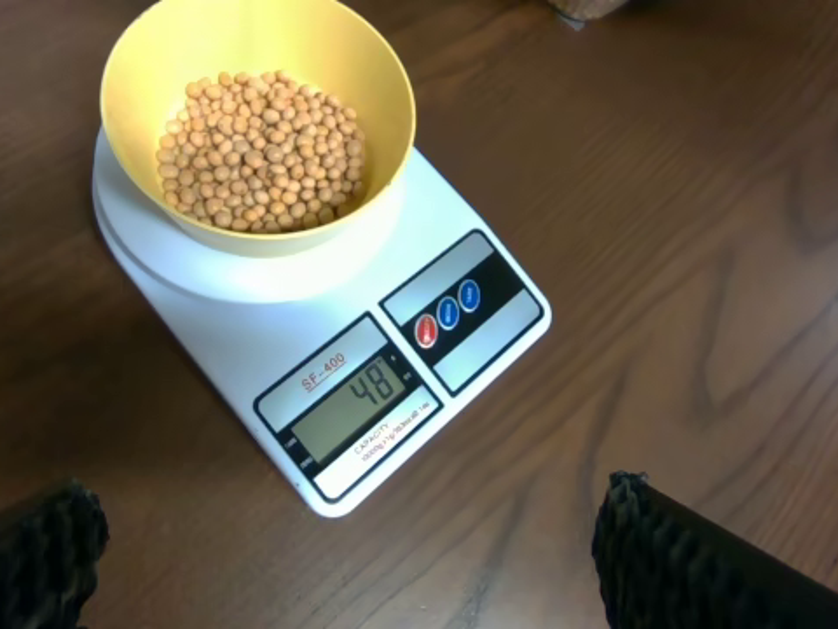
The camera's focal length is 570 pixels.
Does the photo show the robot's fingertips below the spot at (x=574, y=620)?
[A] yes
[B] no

B

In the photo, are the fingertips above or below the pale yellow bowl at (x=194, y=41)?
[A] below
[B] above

A

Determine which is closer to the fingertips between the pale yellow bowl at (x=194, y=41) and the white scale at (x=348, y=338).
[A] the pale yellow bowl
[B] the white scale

B

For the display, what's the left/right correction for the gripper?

Right: 8 millimeters.

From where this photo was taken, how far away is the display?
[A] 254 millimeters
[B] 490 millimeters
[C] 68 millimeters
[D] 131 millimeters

A

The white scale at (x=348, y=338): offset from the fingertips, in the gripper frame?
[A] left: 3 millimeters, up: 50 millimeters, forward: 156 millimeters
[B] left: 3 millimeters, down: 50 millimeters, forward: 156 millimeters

B

